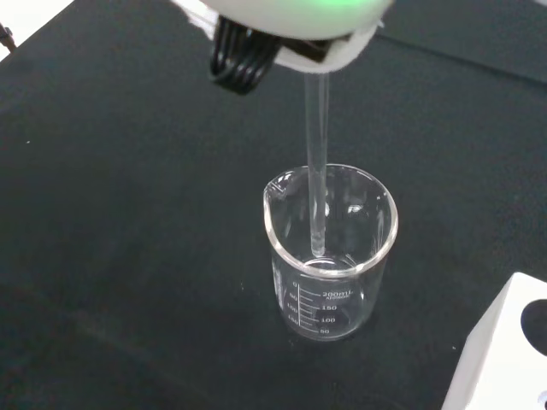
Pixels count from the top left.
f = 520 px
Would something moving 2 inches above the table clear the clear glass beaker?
No
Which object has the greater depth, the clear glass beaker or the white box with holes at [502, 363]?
The clear glass beaker
